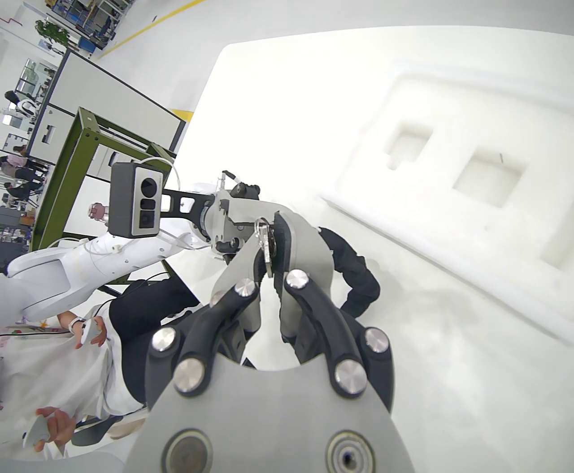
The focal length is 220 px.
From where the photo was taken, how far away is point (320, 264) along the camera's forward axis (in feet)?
0.331

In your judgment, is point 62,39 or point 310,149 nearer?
point 310,149

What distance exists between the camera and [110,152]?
157.4 cm

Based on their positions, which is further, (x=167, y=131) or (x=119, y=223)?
(x=167, y=131)

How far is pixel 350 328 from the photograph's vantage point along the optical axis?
0.077m

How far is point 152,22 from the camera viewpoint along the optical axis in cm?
328.1

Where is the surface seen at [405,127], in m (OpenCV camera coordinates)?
(0.156, -0.125, 0.260)

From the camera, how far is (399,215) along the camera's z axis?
0.814 feet

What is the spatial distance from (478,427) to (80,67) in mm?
2283

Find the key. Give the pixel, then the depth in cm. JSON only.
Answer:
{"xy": [267, 254], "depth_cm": 11.3}

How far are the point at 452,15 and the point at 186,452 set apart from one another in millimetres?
1574

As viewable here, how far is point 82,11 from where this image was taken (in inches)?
152.08

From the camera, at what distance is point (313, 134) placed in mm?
372

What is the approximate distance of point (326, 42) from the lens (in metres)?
0.386

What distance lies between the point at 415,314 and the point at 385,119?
0.822 ft

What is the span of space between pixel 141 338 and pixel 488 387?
875 mm

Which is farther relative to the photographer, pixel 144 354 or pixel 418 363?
pixel 144 354

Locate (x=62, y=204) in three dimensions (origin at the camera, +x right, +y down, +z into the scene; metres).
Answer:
(-0.774, -0.083, 0.713)
